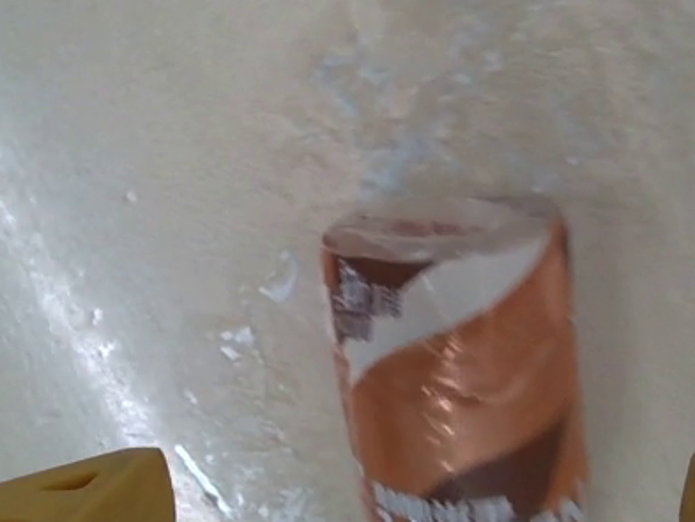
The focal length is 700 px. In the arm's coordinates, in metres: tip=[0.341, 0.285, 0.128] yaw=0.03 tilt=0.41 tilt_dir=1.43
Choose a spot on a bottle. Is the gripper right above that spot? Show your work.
Bottle: pixel (458, 404)
Where the gripper would land: (411, 383)
Offset right in the image ≈ 0.010 m
Offset up in the image ≈ -0.003 m
Image right, in the arm's axes = (cos(yaw), sin(yaw)) = (cos(0.03), sin(0.03)) = (1.000, 0.030)
Image up, in the arm's axes = (-sin(yaw), cos(yaw)) = (-0.030, 1.000)
Move = offset right * image right + offset up * image up = 0.010 * (1.000, 0.030) + (-0.003) * (-0.030, 1.000) = (0.010, -0.003) m
Target = tip + move = (0.341, 0.285) + (0.010, -0.003) = (0.351, 0.282) m
Distance to move = sqrt(0.010^2 + (-0.003)^2) = 0.010 m
Lined up (within 0.02 m)? 0.010 < 0.02, so yes
